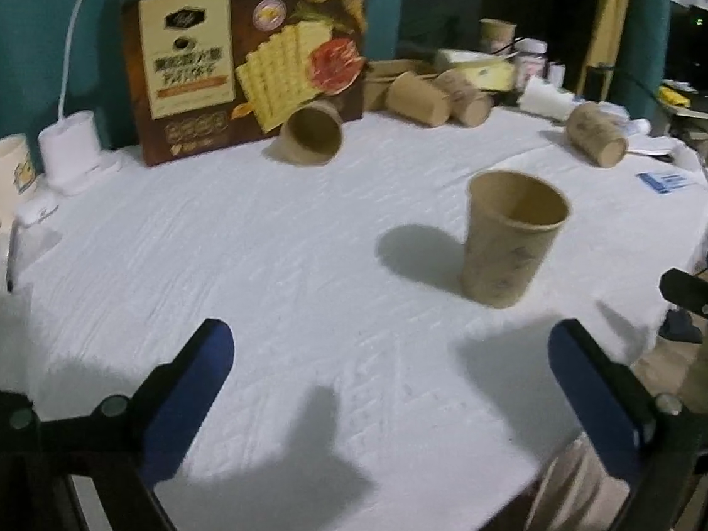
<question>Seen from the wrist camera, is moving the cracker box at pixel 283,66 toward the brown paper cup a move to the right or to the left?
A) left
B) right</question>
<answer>B</answer>
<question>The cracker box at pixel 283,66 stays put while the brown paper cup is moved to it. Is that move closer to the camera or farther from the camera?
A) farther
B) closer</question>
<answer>A</answer>
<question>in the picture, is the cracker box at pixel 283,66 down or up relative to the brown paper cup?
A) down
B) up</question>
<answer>B</answer>
